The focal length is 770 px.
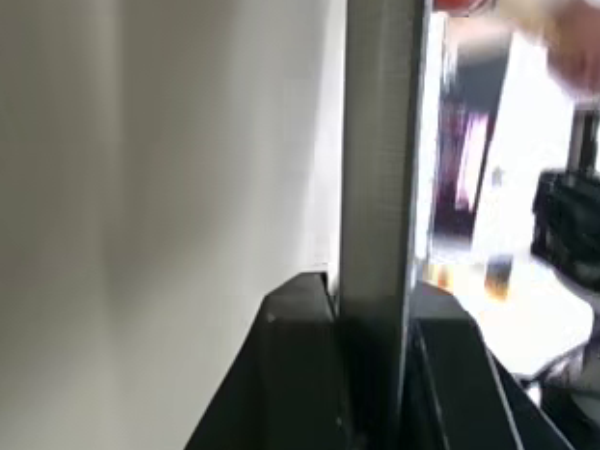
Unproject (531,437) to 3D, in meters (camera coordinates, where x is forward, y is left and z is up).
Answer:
(0.066, -0.020, -0.019)

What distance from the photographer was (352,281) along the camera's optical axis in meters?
0.072

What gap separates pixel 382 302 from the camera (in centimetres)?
7.0

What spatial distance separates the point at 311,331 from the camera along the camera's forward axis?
0.240ft

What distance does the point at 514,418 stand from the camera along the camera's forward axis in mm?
68

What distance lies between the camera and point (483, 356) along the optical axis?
0.233 ft

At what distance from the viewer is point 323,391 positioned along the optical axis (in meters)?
0.066

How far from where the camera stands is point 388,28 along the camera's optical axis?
0.213 feet

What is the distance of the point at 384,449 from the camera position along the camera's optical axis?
0.070 metres

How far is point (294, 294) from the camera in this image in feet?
0.261
